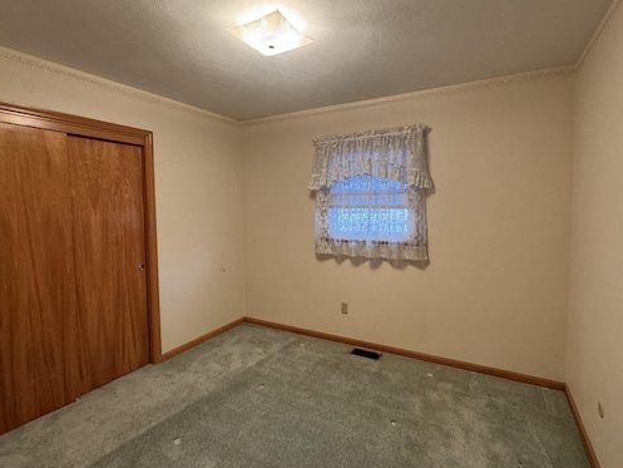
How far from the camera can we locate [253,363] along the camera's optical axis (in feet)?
9.83

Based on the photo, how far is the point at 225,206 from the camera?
12.1 ft

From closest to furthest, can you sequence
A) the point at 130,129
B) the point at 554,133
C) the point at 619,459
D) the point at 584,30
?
the point at 619,459 → the point at 584,30 → the point at 554,133 → the point at 130,129

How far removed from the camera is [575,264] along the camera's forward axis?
2.16 metres

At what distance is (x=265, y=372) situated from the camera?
2.83 m

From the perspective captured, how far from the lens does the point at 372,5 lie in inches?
61.1

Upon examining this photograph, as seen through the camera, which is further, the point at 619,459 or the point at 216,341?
the point at 216,341

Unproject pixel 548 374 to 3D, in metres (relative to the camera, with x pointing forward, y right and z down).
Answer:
(2.46, 1.88, 1.11)

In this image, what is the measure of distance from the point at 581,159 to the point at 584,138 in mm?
152

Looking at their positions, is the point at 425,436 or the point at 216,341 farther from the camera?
the point at 216,341

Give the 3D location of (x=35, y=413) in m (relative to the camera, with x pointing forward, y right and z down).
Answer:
(2.31, -1.90, 1.24)

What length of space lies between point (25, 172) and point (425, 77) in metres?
2.96

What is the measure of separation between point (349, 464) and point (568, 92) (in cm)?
292

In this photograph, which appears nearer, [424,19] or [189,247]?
[424,19]

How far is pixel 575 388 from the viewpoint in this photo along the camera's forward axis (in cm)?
211

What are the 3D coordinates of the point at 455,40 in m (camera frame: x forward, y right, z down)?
(1.87, 0.90, -1.20)

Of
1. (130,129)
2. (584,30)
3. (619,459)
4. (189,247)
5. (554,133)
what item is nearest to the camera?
(619,459)

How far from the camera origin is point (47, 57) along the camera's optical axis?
2.14m

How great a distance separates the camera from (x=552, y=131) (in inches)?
90.2

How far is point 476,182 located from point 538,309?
1.12 meters

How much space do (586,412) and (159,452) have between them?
257cm

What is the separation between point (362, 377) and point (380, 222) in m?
1.37

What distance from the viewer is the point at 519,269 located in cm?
249
